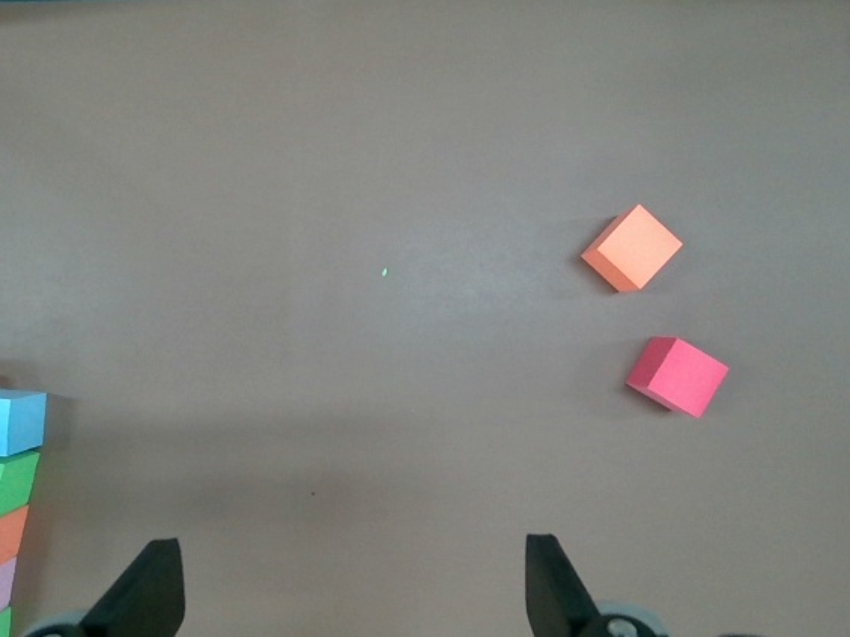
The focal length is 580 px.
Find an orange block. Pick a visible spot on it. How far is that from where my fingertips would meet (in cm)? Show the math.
Where the fingertips would meet: pixel (354, 547), depth ≈ 16.4 cm
Orange block: pixel (635, 246), depth ≈ 58.0 cm
Ahead = object depth − fingertip depth = 58.0 − 16.4 = 41.6 cm
Right of the fingertips ≈ 25.3 cm
Down from the fingertips ≈ -14.9 cm
Distance = √(ahead² + right² + down²) = √(41.6² + 25.3² + (-14.9)²) = 50.9 cm
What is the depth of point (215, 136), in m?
0.645
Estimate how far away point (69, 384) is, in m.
0.652
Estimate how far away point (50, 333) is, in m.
0.651
